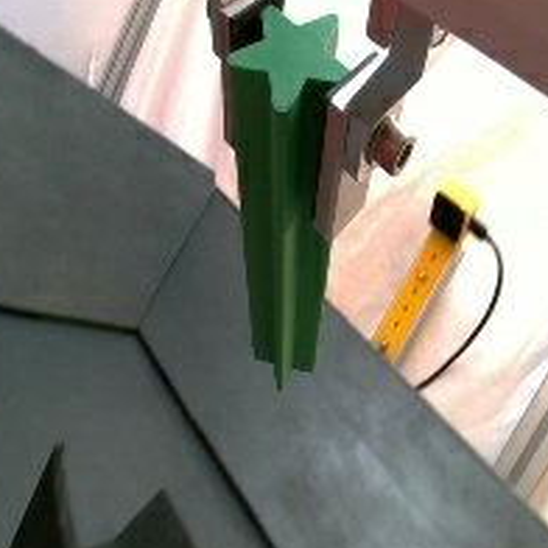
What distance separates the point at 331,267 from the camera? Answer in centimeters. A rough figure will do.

65

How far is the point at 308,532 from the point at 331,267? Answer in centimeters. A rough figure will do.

32

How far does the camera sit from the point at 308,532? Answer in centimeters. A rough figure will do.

40

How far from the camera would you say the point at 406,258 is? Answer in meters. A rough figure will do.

0.61

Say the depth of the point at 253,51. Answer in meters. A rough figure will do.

0.12

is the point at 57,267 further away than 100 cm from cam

no

